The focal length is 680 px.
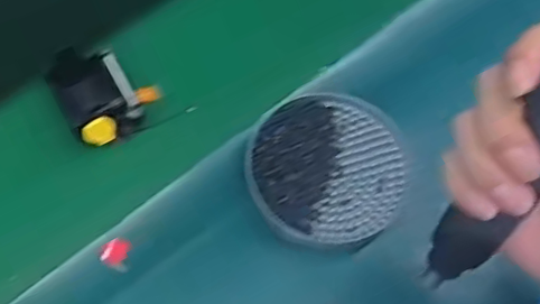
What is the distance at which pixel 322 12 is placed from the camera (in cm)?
61.3

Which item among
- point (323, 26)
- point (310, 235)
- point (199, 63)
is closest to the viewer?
point (310, 235)

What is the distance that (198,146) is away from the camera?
742 millimetres

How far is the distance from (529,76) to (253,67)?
416 millimetres

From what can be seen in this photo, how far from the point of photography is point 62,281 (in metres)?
0.447

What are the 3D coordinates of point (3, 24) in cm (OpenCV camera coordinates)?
(-28.9, -13.8, 73.9)

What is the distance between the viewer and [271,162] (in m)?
0.472

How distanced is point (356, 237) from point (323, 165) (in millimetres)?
57

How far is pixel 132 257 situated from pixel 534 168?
0.273m

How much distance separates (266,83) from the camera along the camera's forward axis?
26.73 inches

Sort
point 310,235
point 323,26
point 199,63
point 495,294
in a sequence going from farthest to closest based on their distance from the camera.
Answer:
1. point 199,63
2. point 323,26
3. point 495,294
4. point 310,235

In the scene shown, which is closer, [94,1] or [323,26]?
[323,26]

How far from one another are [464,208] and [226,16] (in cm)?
40.8

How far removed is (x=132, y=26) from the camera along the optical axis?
0.721 metres

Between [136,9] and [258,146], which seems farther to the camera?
[136,9]

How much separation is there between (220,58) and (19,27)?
23.0 cm

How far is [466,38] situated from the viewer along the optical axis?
0.501 meters

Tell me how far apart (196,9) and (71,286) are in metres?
0.338

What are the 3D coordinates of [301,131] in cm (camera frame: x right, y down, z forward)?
(2.3, -1.4, 48.7)

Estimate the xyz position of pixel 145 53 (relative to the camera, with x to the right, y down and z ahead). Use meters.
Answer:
(-0.134, -0.105, 0.728)

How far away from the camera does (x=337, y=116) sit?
504 millimetres

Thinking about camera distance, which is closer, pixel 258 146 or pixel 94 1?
pixel 258 146

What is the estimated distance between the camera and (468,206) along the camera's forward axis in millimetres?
320
